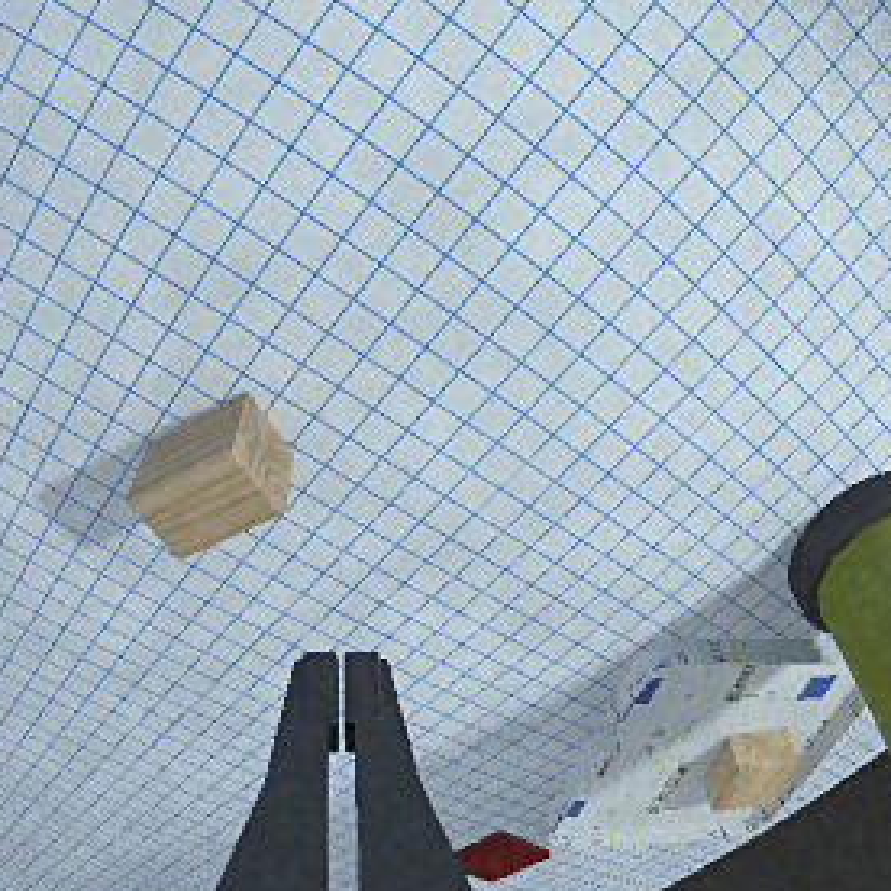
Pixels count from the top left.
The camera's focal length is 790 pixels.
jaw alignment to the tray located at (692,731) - 20 centimetres to the right; 25 centimetres down
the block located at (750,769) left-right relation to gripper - right
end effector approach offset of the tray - 16 centimetres
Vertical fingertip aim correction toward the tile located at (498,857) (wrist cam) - down
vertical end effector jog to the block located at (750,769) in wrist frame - 26 centimetres down
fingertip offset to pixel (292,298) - 2 centimetres to the left; 0 centimetres up; 16 centimetres forward
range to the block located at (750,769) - 38 centimetres
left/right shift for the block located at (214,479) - 4 centimetres to the left
